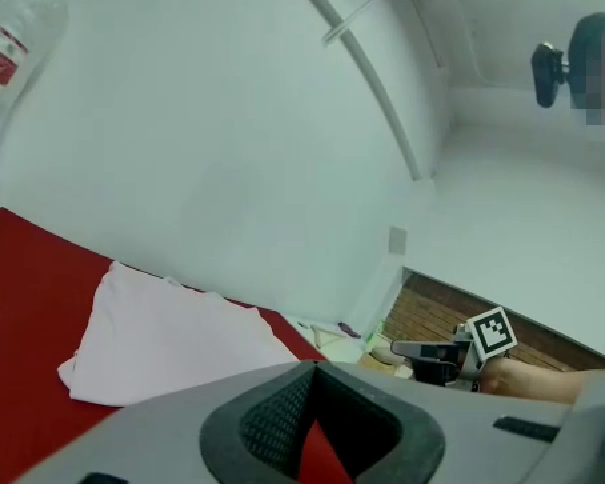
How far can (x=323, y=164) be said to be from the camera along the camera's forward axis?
94.7 cm

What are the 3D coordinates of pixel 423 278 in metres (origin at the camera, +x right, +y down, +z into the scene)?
(0.989, 0.281, 1.477)

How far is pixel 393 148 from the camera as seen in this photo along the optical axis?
1268 mm

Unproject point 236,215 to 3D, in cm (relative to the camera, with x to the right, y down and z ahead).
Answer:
(-25.0, -10.4, 75.2)

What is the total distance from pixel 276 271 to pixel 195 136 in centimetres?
63.6

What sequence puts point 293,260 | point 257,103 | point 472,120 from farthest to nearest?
point 472,120 > point 293,260 > point 257,103

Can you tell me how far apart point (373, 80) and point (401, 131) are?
391 mm

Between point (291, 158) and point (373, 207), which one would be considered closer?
point (291, 158)

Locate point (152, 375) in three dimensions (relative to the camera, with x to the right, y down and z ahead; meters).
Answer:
(-0.252, 0.212, 0.248)

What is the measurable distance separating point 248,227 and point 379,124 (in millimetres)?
1005

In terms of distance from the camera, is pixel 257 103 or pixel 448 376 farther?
pixel 257 103

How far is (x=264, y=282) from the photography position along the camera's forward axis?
2.966ft

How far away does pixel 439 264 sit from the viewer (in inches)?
51.60

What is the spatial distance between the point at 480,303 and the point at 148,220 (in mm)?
1916

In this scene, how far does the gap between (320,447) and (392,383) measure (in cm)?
36.6

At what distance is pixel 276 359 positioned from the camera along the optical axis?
20.48 inches

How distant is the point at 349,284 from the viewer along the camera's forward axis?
4.399 feet

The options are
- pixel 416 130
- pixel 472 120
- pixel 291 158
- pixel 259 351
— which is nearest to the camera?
pixel 259 351

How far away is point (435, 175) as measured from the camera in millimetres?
1620

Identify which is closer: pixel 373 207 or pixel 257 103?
pixel 257 103

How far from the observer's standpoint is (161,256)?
2.018 ft

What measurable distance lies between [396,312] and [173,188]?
1.669 meters

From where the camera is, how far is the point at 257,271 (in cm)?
86.9
